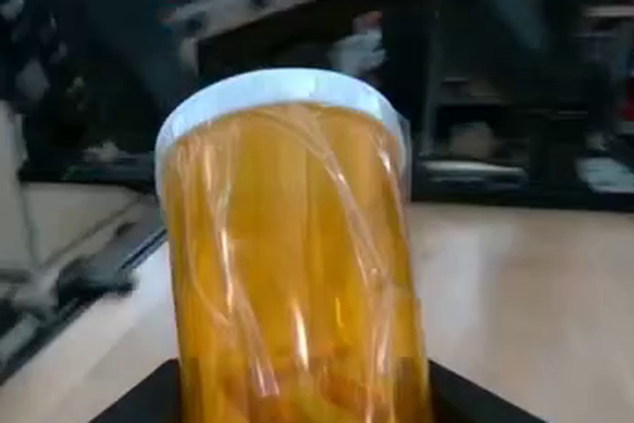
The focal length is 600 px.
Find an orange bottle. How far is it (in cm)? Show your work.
Location: (294, 304)
Edges: (174, 309), (414, 289)
Span in pixels = sqrt((414 - 174)^2 + (309 - 289)^2) = 241 px
Real span ≈ 3.7 cm
Depth = focal length * real span / span in pixels = 600 * 3.7 / 241 = 9.2 cm
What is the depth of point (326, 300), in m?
0.09
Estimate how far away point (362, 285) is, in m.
0.09
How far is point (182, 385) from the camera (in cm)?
9.2
